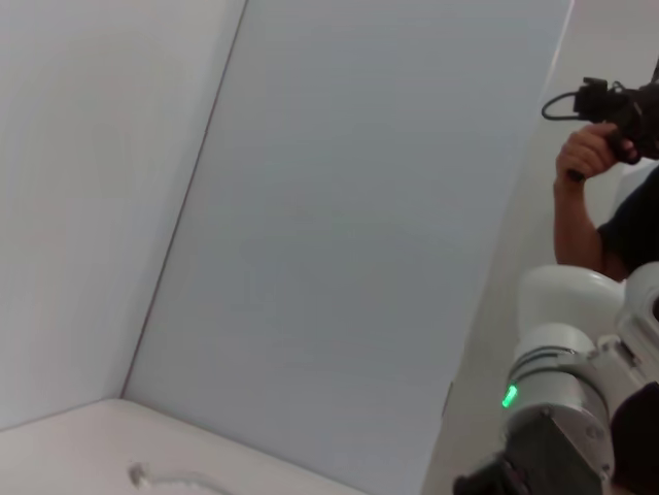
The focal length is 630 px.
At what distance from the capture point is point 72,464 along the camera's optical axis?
602mm

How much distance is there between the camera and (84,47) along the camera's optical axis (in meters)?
0.523

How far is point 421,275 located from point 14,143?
0.402 meters

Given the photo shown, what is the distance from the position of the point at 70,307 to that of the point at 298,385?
0.252 metres

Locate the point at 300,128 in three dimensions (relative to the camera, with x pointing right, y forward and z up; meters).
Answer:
(-0.025, 0.689, 0.134)

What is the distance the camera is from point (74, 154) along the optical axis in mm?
551

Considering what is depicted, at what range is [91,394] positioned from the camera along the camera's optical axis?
0.709 m

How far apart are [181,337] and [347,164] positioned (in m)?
0.275

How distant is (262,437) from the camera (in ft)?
2.382

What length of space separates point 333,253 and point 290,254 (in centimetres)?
4.7

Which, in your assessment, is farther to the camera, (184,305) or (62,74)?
(184,305)

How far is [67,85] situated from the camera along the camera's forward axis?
1.705 ft

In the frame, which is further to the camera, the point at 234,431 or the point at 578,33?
the point at 578,33

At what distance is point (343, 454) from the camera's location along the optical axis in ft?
2.290

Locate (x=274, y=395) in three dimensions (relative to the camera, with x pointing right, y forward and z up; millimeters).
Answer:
(-54, 706, -163)

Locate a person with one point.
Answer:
(571, 219)

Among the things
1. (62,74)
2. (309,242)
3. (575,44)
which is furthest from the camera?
(575,44)

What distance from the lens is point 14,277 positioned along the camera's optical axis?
0.538 m
